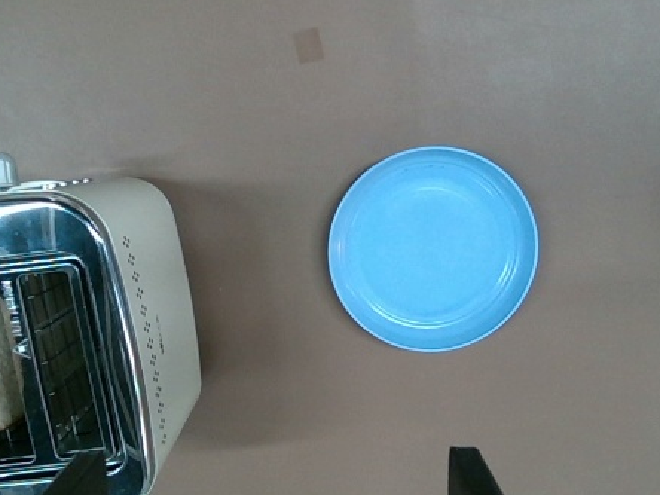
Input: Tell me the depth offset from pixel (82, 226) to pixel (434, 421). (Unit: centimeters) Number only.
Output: 22.2
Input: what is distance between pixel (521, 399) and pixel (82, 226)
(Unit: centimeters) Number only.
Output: 45.7
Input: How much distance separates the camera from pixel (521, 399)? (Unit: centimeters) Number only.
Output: 60.0
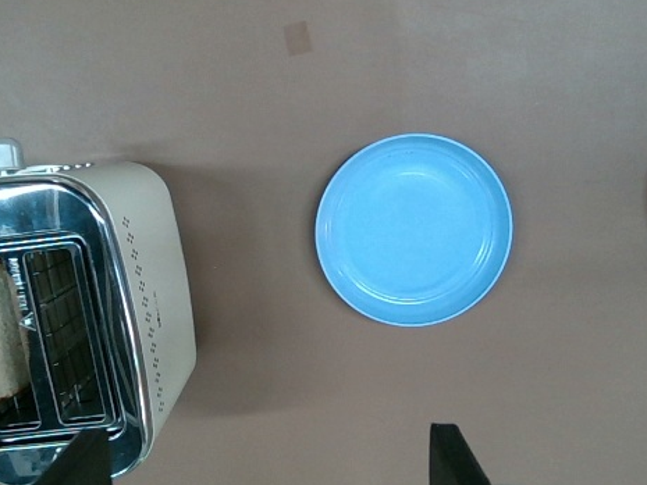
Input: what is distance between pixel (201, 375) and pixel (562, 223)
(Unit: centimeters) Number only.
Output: 42.5
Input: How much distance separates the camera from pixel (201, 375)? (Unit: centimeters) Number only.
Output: 60.1
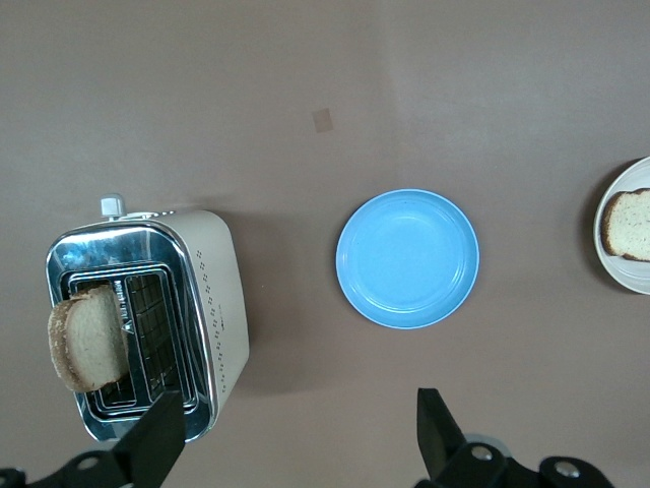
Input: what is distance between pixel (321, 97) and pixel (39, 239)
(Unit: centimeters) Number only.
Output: 46.1
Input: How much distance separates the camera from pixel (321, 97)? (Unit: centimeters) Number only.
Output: 53.6
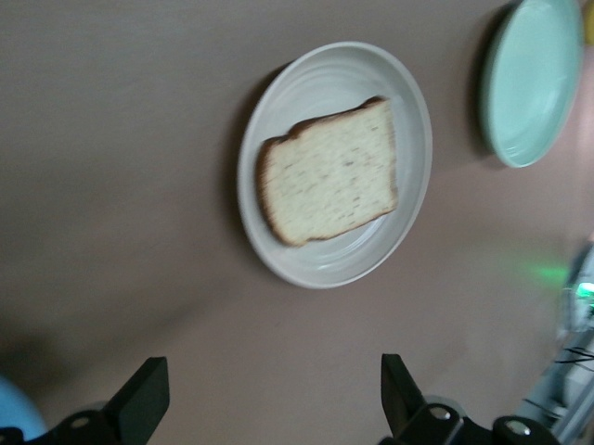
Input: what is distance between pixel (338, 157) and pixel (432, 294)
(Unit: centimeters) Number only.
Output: 25.9
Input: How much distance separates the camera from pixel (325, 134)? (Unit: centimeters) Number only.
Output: 28.8
